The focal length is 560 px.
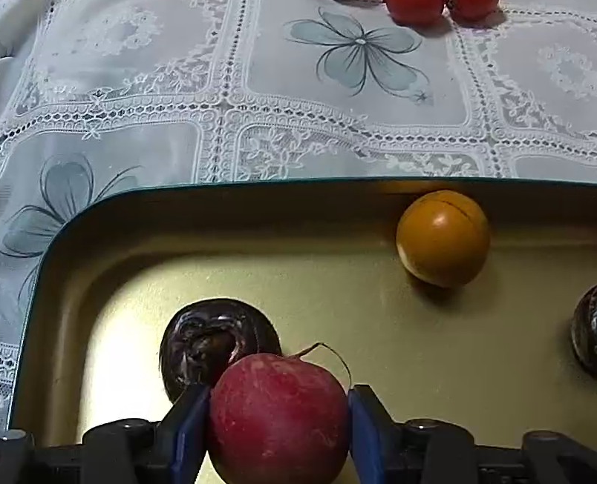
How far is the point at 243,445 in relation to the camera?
0.128 metres

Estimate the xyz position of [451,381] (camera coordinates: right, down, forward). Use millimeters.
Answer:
(62, 55, 212)

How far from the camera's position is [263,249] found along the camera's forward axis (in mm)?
234

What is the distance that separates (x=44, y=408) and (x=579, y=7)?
410 millimetres

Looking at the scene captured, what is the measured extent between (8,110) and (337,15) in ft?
0.663

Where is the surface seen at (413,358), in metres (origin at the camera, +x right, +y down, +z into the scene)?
(0.046, 0.046, 0.216)

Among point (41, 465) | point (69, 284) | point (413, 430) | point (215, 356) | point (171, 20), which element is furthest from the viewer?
point (171, 20)

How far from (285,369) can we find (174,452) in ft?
0.140

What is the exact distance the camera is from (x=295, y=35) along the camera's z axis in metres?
0.292

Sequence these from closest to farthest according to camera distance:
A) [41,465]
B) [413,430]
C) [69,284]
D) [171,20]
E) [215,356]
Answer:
[41,465] → [413,430] → [215,356] → [69,284] → [171,20]

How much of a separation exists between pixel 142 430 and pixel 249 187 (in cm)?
12.6

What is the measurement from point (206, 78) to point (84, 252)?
110 mm

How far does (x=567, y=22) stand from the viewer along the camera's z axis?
327mm

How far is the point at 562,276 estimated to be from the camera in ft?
0.774

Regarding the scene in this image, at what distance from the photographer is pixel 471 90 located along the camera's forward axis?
28.8 cm

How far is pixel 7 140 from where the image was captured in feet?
0.889

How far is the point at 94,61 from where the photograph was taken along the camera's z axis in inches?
10.95

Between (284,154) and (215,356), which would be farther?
(284,154)

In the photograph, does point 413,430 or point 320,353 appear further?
point 320,353

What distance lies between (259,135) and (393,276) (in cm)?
8.9

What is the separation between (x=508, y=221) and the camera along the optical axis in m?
0.240

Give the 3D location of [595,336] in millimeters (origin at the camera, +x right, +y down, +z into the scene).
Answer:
(123, 38, 203)
